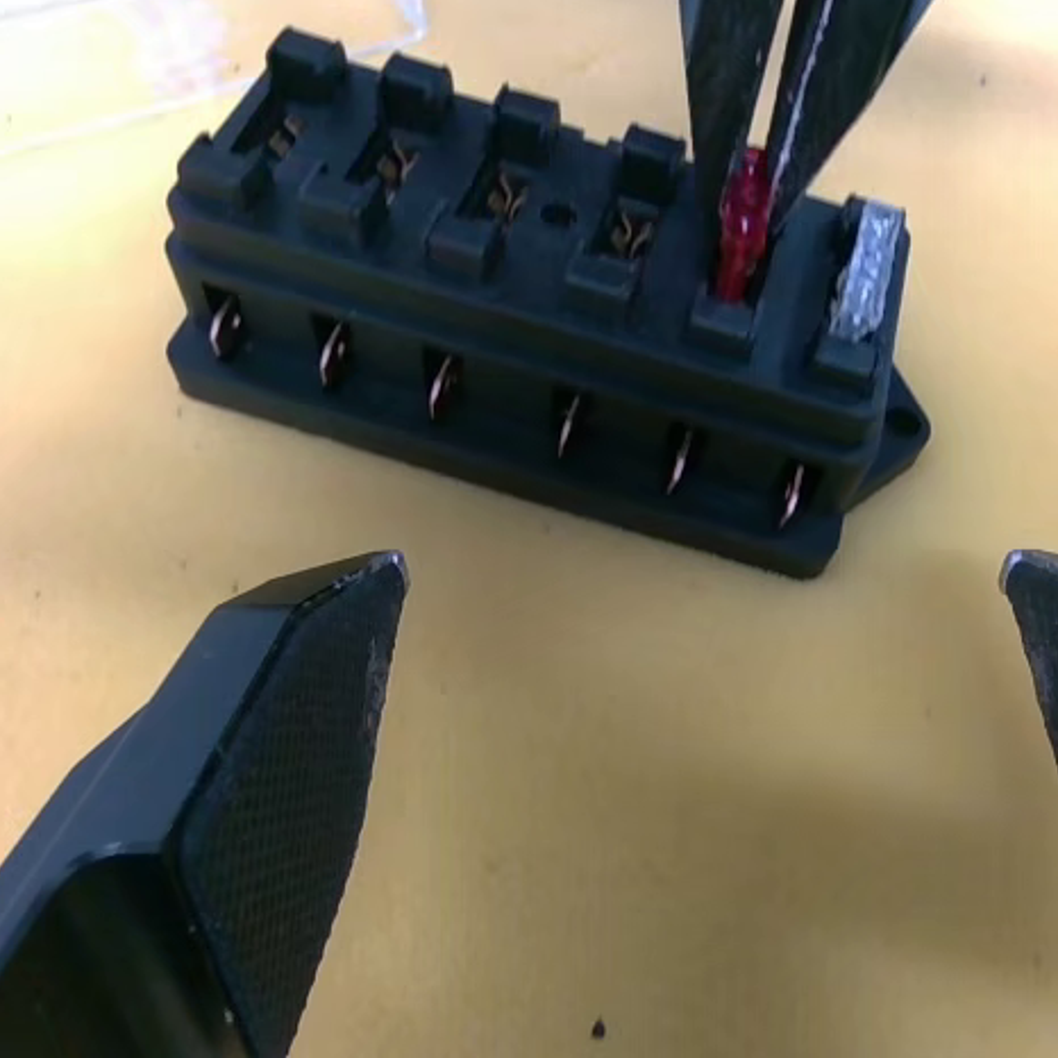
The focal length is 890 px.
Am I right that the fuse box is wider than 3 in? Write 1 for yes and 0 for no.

0

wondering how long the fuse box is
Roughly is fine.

4 in

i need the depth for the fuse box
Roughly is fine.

4 in

